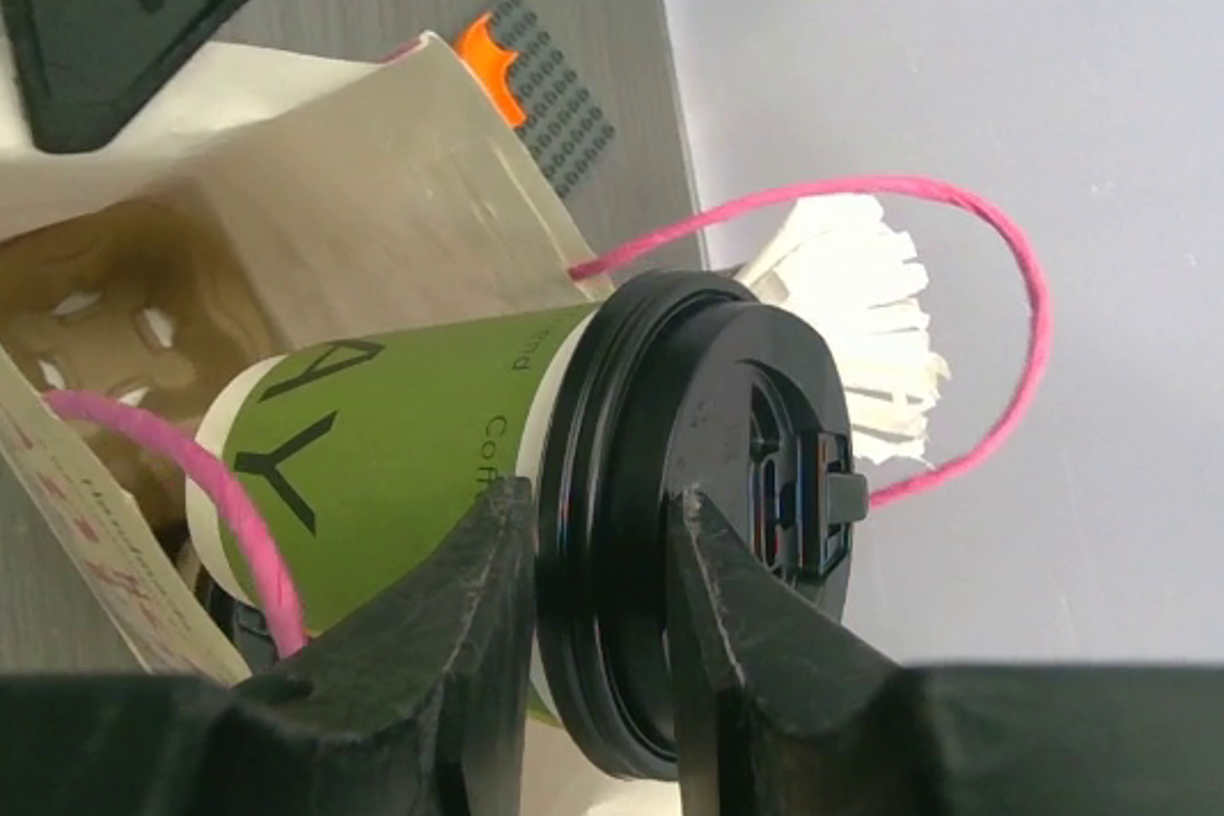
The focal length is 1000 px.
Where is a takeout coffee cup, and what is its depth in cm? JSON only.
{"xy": [656, 393], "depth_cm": 14.8}
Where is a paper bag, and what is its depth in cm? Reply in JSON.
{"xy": [326, 152], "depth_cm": 26.5}
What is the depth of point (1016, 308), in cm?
66.6
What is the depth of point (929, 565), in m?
0.71
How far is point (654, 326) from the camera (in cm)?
15.5
